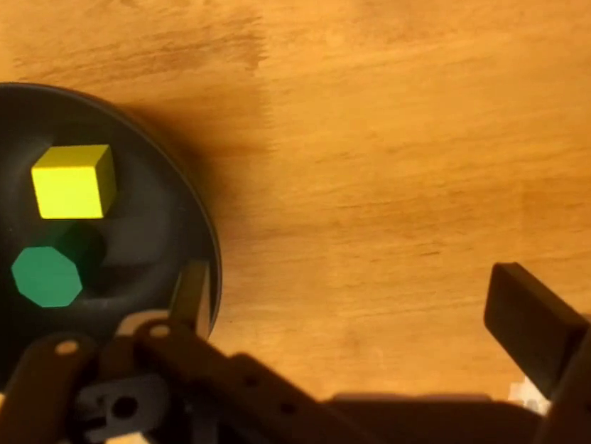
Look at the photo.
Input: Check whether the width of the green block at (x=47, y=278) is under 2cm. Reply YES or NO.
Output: NO
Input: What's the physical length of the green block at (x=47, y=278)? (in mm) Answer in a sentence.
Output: The longest visible dimension of the green block at (x=47, y=278) is 52mm.
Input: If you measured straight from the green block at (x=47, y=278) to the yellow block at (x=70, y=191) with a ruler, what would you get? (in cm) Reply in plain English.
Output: Straight-line distance, the green block at (x=47, y=278) to the yellow block at (x=70, y=191): 5.0cm.
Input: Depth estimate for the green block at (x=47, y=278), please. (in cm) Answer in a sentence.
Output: The estimated depth of the green block at (x=47, y=278) from the camera is 28.1cm.
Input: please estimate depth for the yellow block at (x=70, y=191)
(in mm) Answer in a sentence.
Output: The distance from the camera to the yellow block at (x=70, y=191) is 269mm.
